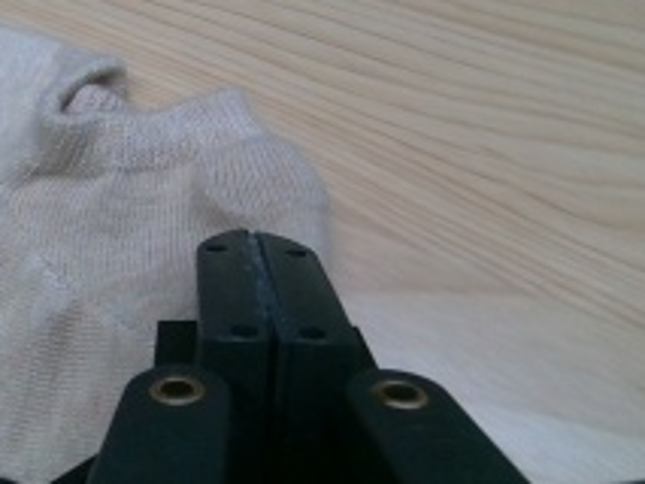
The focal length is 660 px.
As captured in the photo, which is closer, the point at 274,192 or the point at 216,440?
the point at 216,440

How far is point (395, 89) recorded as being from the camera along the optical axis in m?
0.15

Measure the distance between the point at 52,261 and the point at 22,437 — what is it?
0.086ft

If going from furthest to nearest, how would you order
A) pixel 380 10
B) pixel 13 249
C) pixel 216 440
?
pixel 380 10
pixel 13 249
pixel 216 440

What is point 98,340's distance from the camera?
0.289 ft

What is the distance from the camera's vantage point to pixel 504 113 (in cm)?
15.2

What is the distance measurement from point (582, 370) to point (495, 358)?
1.5 centimetres

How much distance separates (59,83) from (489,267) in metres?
0.09

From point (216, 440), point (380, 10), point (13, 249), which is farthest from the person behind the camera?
point (380, 10)

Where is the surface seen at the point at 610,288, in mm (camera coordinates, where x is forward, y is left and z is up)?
(134, -52, -9)

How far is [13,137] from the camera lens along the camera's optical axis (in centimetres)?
10.4

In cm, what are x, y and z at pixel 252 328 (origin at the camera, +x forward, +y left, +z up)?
(7.6, 0.8, -1.0)

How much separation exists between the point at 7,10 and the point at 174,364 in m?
0.11

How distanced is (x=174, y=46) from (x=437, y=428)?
0.354ft

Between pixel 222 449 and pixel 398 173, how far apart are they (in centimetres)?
8.8

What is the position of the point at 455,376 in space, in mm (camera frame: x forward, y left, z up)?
(118, -22, -23)

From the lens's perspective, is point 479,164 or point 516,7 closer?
point 479,164

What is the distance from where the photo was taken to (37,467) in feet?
0.26

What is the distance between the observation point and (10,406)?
0.269 ft

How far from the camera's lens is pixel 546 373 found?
4.80 inches

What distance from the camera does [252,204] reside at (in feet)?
0.34

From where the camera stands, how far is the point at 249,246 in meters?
0.10
